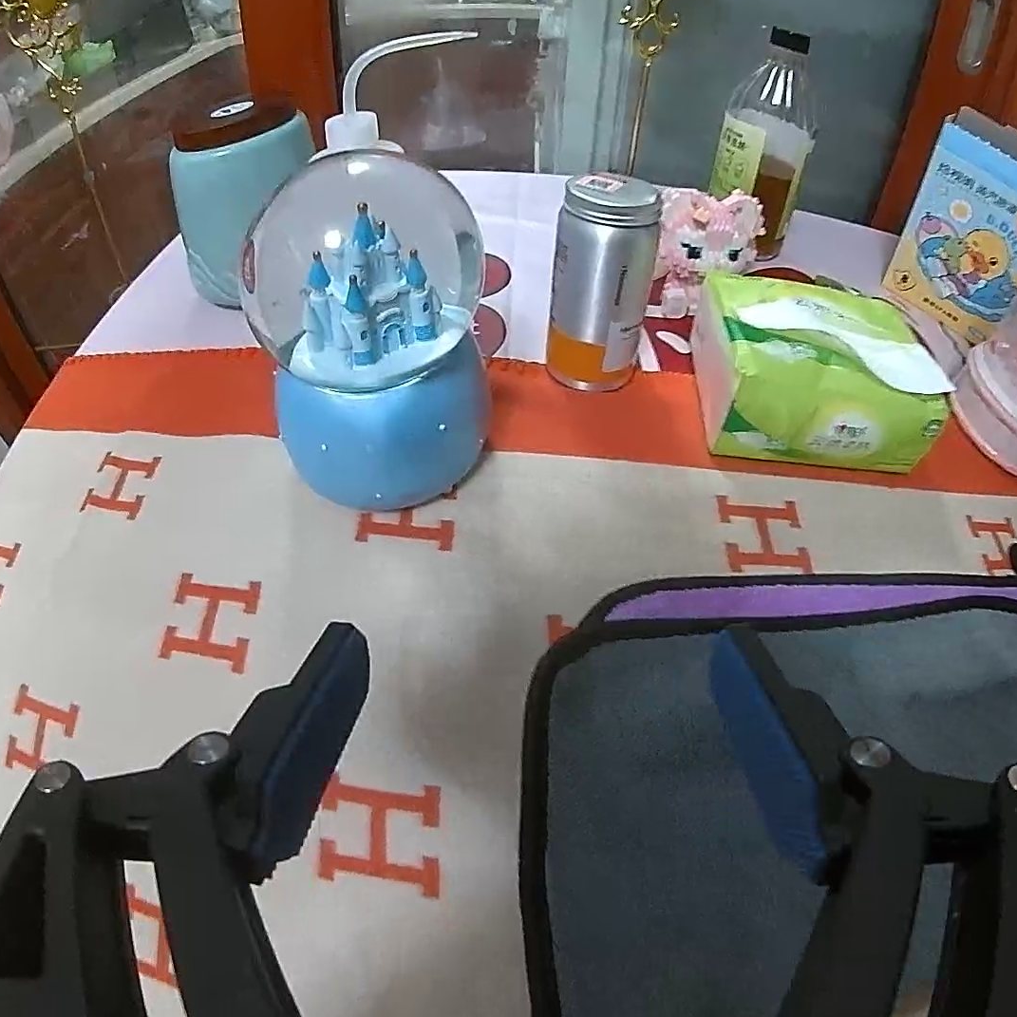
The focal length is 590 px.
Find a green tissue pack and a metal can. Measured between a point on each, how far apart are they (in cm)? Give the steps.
Green tissue pack: pixel (813, 382), depth ≈ 26.0 cm
Metal can: pixel (604, 282), depth ≈ 27.8 cm
Offset in the image plane ≈ 11.3 cm
Depth offset = 27.8 - 26.0 = 1.8 cm
Straight-line distance = √(offset in the image plane² + depth offset²) = √(11.3² + 1.8²) = 11.4 cm
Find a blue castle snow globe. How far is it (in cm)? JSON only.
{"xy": [371, 372], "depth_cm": 22.2}
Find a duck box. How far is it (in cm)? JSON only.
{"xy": [979, 239], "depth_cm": 35.0}
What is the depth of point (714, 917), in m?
0.156
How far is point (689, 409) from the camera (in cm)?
32.5
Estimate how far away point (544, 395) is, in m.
0.325
